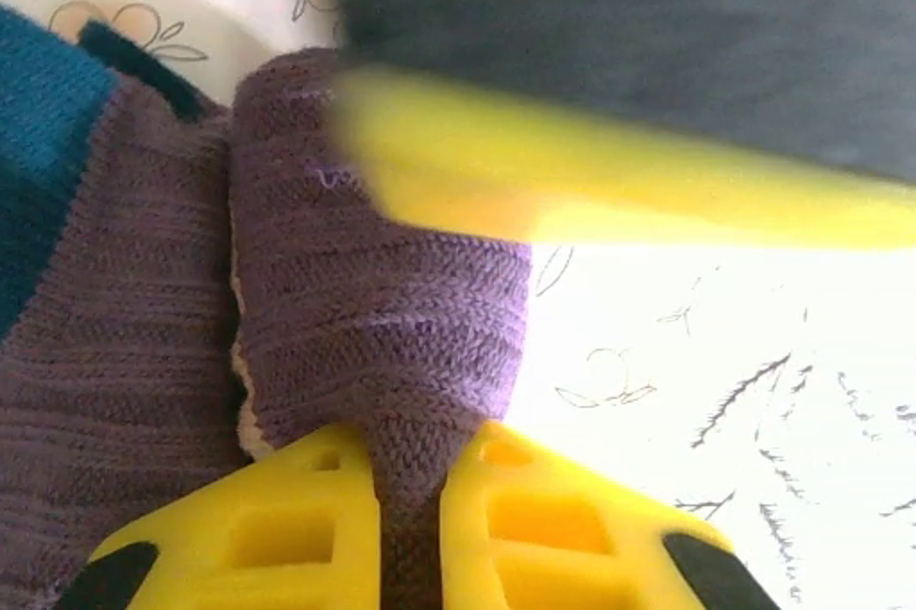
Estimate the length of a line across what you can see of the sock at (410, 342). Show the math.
True size: about 3.8 cm
Endpoints: (237, 342), (521, 342)
Apparent size = 521 - 237 = 284 px
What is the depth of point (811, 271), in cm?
14.0
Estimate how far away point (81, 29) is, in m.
0.13
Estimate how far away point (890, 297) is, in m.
0.14
